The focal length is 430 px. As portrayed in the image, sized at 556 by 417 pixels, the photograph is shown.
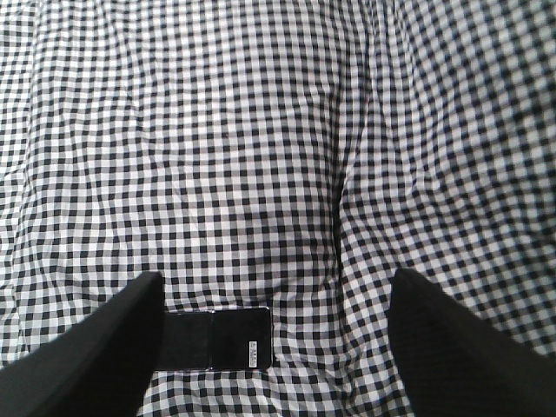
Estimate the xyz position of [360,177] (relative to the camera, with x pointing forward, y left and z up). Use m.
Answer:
(0.640, -0.119, 0.026)

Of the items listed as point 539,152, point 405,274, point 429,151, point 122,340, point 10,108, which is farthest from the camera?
point 10,108

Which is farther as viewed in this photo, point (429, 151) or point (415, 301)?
point (429, 151)

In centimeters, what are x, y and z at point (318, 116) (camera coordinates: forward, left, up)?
(63.1, -5.5, 11.5)

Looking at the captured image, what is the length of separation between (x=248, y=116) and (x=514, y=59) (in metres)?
0.349

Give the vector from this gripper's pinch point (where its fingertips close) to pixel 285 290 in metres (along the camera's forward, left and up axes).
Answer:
(0.441, -0.006, -0.095)

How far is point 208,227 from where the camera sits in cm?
57.8

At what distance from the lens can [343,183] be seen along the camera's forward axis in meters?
0.647

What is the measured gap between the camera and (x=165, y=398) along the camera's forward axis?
55.0cm

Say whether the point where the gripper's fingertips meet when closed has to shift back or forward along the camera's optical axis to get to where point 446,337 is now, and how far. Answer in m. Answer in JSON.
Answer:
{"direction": "back", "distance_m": 0.032}

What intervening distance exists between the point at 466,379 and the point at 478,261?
57.1 centimetres

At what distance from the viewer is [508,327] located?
22.49 inches

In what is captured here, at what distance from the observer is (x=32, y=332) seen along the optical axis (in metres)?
0.571

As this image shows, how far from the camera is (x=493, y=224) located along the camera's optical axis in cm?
59.6

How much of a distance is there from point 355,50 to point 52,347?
27.33 inches

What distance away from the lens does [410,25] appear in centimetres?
65.0

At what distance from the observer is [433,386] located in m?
0.094

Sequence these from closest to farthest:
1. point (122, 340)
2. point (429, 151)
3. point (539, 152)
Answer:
point (122, 340), point (539, 152), point (429, 151)

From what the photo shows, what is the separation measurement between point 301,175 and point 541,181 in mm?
305

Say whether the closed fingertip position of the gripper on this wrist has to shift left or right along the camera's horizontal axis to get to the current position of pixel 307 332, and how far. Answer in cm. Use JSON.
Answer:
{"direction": "right", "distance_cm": 3.3}

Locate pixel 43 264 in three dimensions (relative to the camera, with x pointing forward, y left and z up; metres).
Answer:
(0.586, 0.322, -0.094)

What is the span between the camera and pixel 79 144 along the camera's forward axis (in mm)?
637

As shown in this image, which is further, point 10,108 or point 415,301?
point 10,108

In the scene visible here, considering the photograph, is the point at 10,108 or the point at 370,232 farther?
the point at 10,108

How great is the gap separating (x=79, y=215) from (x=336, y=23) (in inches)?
19.34

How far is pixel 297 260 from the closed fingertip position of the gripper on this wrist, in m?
0.448

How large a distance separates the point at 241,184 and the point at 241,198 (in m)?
0.019
